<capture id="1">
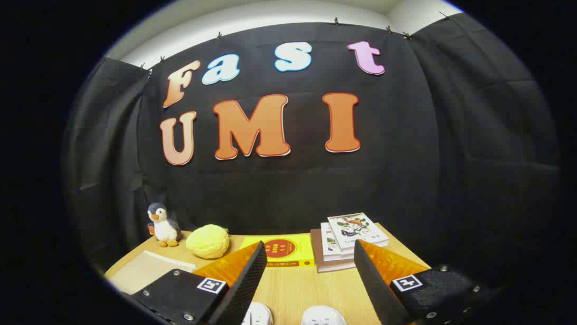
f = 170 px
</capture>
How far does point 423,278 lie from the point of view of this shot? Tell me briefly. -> The depth is 0.048 metres.
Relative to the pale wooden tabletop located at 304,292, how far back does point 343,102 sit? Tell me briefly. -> Estimated 0.416 metres.
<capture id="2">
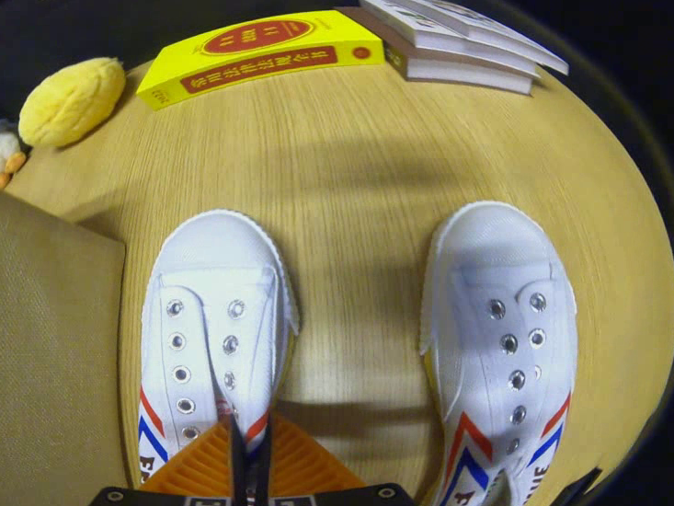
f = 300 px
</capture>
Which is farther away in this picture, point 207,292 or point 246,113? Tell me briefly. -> Point 246,113 sits farther back.
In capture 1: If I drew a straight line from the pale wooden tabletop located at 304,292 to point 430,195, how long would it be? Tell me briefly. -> Best guess: 0.808 metres.
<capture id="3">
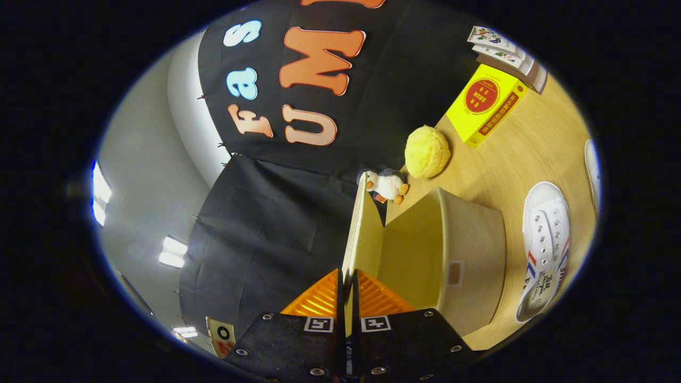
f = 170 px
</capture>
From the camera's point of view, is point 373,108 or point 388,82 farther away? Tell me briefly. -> Probably point 373,108.
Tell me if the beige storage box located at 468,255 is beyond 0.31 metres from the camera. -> No
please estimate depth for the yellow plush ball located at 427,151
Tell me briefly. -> It's 0.432 metres away.
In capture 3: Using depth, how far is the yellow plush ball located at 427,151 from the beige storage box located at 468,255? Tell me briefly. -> approx 0.362 metres
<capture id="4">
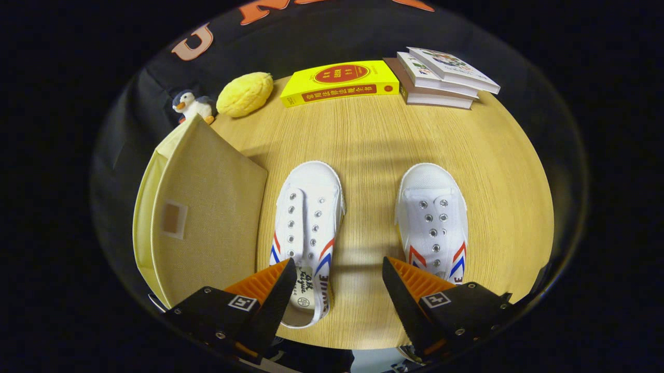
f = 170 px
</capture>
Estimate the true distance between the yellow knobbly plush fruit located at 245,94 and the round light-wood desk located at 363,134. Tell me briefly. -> Close to 0.323 metres.
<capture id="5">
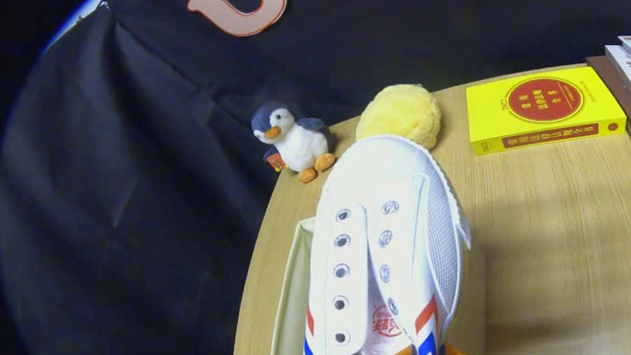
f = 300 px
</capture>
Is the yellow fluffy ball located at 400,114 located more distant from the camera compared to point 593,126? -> Yes
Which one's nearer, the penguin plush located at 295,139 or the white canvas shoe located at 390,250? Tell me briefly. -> It's the white canvas shoe.
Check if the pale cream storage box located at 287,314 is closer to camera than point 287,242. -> Yes
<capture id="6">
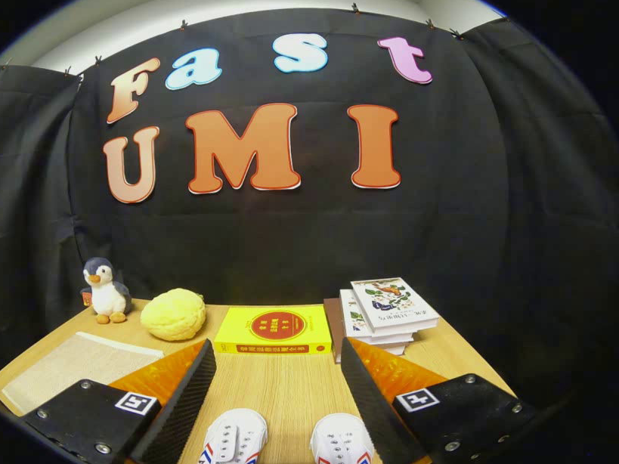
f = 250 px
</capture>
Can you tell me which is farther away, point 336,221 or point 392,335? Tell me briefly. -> That would be point 336,221.
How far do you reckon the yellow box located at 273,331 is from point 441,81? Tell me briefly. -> Close to 1.107 metres.
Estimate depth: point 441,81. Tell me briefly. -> Depth: 0.673 metres.
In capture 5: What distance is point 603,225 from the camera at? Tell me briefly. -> Roughly 0.246 metres from the viewpoint.
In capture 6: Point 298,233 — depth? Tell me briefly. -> It's roughly 0.791 metres from the lens.
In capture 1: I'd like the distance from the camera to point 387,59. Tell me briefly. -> 0.691 metres.
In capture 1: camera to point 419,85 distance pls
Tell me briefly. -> 0.634 metres.
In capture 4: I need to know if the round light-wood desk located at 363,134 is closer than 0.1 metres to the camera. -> No
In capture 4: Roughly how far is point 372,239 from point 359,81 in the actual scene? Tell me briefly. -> I'd say 0.355 metres.
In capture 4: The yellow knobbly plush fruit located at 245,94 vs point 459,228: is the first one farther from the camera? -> Yes
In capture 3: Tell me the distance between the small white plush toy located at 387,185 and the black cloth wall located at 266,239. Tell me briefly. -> 0.804 metres
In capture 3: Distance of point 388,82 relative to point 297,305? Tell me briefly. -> It's about 0.748 metres.
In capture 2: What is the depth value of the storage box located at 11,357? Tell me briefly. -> I'd estimate 0.075 metres.
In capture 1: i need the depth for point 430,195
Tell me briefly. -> The camera is 0.663 metres from point 430,195.
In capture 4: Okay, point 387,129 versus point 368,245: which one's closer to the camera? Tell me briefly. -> Point 368,245 is nearer.
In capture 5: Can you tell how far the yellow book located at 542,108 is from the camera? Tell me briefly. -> I'd estimate 0.389 metres.
